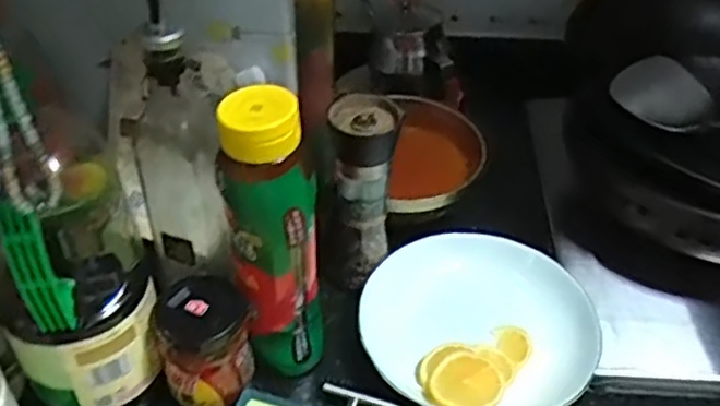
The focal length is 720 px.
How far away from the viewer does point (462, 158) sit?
758 millimetres

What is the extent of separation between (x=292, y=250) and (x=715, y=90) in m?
0.544

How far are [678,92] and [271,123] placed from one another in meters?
0.486

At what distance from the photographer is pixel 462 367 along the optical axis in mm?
574

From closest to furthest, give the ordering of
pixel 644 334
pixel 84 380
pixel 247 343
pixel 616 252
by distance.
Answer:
pixel 84 380
pixel 247 343
pixel 644 334
pixel 616 252

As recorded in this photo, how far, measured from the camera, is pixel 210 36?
0.667 m

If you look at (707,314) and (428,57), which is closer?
(707,314)

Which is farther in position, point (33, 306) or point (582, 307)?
point (582, 307)

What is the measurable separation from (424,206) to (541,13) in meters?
0.403

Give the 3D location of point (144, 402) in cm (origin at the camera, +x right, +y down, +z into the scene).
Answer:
(-17.2, 15.9, 57.2)

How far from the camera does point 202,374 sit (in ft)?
1.753

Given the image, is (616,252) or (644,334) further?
(616,252)

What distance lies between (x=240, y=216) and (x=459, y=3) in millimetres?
546

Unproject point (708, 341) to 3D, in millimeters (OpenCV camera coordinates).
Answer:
(306, 121, 629)

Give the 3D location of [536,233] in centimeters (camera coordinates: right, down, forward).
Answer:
(18.9, 3.2, 76.9)

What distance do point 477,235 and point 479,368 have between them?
0.148 metres

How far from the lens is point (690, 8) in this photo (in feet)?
2.441

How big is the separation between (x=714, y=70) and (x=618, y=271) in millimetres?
260

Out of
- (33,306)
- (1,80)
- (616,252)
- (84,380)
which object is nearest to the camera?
(1,80)

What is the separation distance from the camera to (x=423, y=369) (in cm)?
57.5

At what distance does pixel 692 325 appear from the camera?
2.105ft

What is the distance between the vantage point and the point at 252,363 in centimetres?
56.7

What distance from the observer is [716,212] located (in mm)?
576
